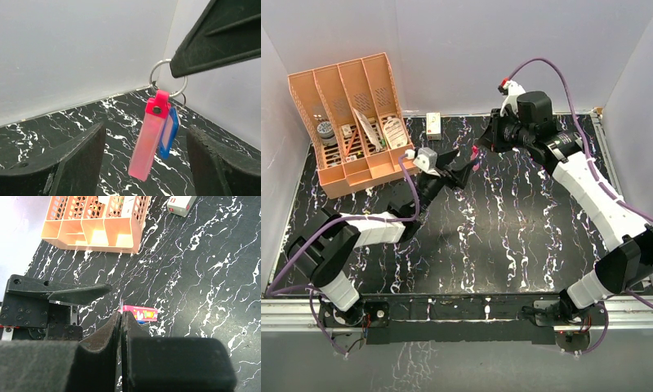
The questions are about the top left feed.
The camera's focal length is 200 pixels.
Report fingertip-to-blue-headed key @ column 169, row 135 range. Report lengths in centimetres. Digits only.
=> 2.6
